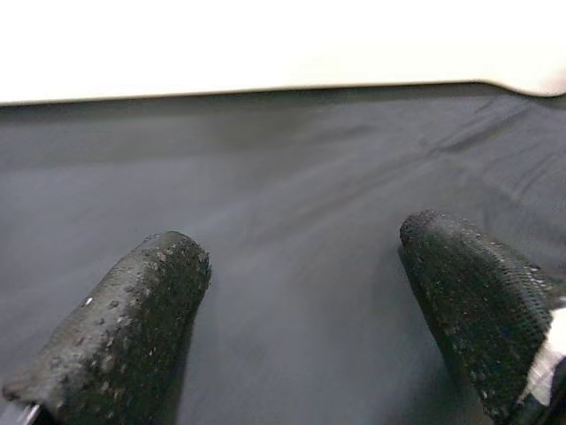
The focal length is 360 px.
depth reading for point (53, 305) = 9.6 centimeters
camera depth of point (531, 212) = 14.0 centimeters
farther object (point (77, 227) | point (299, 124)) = Point (299, 124)
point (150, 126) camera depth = 15.4 centimeters
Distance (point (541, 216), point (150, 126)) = 16.3 centimeters
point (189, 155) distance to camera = 14.6 centimeters
